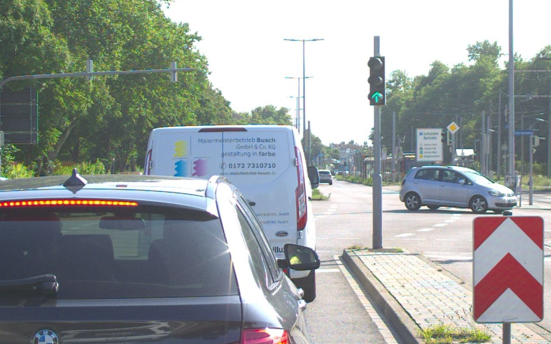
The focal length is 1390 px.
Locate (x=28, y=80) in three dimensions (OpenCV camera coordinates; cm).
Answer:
(-1104, -405, 6217)

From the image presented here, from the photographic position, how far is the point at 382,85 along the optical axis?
75.4 ft

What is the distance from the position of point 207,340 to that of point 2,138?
61297 mm

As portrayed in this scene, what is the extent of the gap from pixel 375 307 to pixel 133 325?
416 inches

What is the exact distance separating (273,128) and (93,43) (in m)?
52.0

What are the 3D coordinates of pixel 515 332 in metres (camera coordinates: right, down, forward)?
(2.03, 1.35, 11.81)

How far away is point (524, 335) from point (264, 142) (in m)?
4.23

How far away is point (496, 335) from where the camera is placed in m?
11.5

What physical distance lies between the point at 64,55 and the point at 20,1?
119 inches

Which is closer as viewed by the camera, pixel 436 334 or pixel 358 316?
pixel 436 334

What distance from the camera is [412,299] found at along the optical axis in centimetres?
1462

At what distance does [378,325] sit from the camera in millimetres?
13220

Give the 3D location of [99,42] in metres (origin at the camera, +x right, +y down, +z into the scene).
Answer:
(-8.33, -6.09, 65.95)

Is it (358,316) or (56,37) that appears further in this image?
(56,37)

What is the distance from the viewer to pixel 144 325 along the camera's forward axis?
452 centimetres

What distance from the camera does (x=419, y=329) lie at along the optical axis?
12003mm

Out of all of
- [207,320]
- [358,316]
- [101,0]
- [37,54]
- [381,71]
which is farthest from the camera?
[101,0]

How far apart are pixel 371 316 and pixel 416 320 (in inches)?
57.4

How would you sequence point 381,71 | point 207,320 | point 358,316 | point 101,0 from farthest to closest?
1. point 101,0
2. point 381,71
3. point 358,316
4. point 207,320

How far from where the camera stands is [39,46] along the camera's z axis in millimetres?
59610

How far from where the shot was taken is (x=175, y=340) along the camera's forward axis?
4.54 metres

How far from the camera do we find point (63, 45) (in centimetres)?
5919

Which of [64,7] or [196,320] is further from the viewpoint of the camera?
[64,7]
